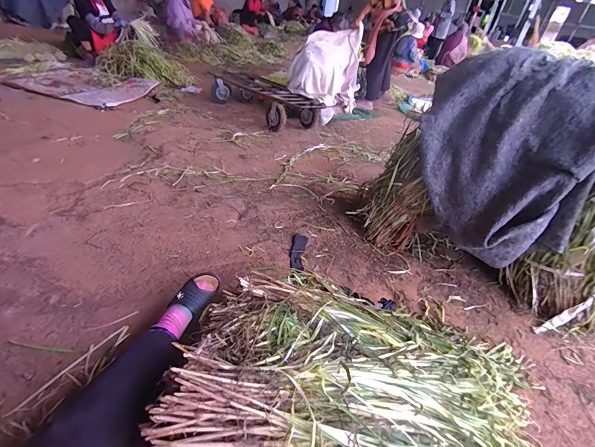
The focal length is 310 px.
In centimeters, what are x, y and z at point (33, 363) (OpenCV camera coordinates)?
(-64.4, 34.2, 76.1)

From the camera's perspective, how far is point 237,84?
244.6 cm

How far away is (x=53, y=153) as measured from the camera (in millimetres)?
1543

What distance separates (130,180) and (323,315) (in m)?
1.165

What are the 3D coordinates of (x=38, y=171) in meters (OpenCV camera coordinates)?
(-1.171, -0.236, 1.411)

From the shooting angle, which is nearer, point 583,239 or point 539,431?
point 539,431

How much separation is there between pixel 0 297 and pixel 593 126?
167.2 centimetres

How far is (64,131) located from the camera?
5.658 ft

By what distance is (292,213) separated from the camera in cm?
137.4

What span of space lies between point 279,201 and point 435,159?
0.682m

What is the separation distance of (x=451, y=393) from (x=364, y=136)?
1829 mm

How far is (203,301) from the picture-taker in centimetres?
84.7

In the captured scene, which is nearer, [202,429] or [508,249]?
[202,429]

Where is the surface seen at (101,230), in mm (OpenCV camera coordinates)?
(-736, 27, 1174)

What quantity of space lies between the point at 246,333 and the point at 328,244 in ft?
1.967

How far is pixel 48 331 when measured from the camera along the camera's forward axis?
829 mm

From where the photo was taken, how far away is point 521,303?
1080 mm

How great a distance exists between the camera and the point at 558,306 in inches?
39.80

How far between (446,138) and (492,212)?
0.904 ft

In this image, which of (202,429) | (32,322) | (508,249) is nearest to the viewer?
(202,429)

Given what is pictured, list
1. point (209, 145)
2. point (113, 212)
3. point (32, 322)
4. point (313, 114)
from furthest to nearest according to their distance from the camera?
point (313, 114) > point (209, 145) > point (113, 212) > point (32, 322)

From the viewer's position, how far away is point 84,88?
89.77 inches

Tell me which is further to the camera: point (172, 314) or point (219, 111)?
point (219, 111)
